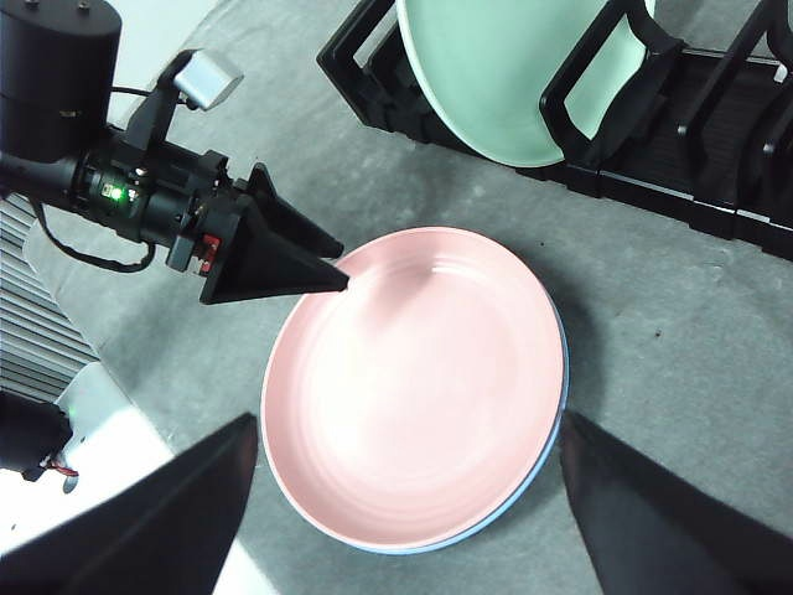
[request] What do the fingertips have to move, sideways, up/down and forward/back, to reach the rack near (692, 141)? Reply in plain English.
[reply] For the jaws to reach the rack, they need to travel 0.143 m right, 0.042 m up and 0.187 m forward.
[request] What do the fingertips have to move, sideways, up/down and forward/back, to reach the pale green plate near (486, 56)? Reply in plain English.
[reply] For the jaws to reach the pale green plate near (486, 56), they need to travel 0.048 m right, 0.085 m up and 0.264 m forward.
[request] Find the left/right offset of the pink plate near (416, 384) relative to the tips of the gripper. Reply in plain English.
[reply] The left/right gap between the gripper fingers and the pink plate near (416, 384) measures 0.006 m right.
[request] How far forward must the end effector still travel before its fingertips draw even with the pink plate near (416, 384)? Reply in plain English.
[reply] The forward offset of the pink plate near (416, 384) from the gripper's fingertips along the gripper's axis is 0.212 m.
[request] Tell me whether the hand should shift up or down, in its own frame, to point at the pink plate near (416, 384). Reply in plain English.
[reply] For pointing at the pink plate near (416, 384), the required vertical shift in gripper coordinates is down.
